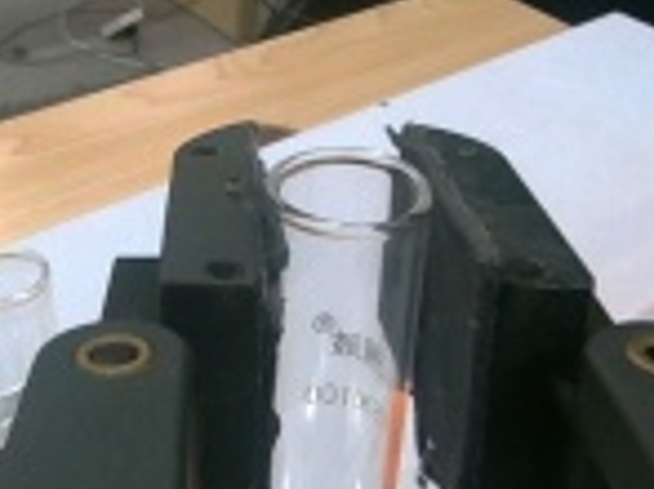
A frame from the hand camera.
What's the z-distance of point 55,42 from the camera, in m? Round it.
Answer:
Roughly 1.85 m.
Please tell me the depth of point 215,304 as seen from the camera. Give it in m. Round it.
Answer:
Roughly 0.08 m.
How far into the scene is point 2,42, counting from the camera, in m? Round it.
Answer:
Roughly 1.82 m.
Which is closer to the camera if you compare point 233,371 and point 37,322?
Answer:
Point 233,371.
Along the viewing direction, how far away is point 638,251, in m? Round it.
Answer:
Roughly 0.38 m.
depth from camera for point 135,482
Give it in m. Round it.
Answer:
Roughly 0.06 m.
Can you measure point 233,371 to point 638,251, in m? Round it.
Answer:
Roughly 0.32 m.
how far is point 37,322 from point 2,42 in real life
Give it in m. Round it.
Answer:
Roughly 1.82 m.
